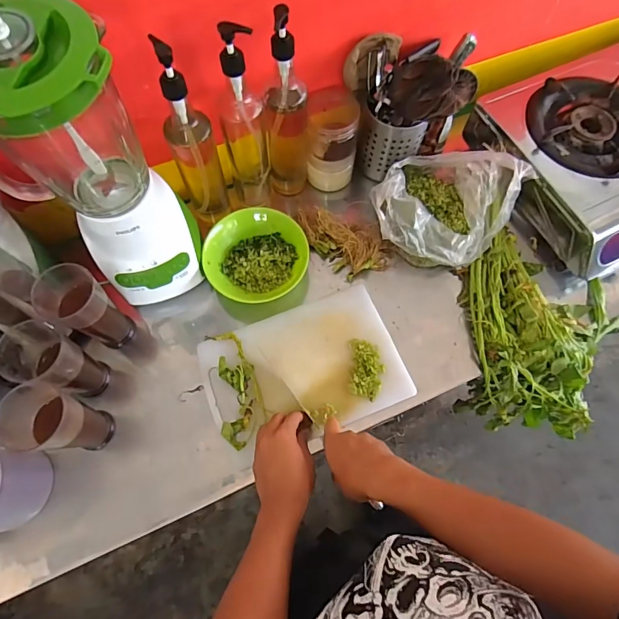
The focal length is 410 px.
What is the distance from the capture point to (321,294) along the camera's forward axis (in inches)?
27.68

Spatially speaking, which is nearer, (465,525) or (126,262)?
(465,525)

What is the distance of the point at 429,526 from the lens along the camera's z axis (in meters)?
0.424

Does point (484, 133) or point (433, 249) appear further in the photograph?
point (484, 133)

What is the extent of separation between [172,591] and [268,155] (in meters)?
1.310

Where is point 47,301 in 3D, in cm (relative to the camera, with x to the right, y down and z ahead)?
(-36.7, -1.1, 57.6)

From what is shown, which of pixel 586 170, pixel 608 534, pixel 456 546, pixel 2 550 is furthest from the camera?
pixel 608 534

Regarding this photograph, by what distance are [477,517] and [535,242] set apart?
1.739ft

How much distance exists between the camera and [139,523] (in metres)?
0.600

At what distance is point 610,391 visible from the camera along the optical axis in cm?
139.8

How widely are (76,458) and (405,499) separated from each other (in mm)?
495

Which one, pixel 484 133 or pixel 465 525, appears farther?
pixel 484 133

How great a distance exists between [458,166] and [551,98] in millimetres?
213

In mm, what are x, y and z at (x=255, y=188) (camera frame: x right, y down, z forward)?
(-98, -220, 746)

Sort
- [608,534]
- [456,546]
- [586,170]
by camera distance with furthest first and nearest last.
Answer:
[608,534] > [586,170] > [456,546]

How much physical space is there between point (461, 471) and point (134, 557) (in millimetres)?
1053

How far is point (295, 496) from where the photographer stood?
502 mm

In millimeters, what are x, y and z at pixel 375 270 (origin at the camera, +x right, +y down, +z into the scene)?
(115, -68, 724)

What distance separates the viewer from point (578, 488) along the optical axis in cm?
131.6

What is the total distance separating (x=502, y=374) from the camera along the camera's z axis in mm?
651

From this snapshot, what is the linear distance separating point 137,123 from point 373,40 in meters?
0.375

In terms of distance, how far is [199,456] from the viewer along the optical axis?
620mm

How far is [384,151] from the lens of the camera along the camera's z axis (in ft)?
2.358
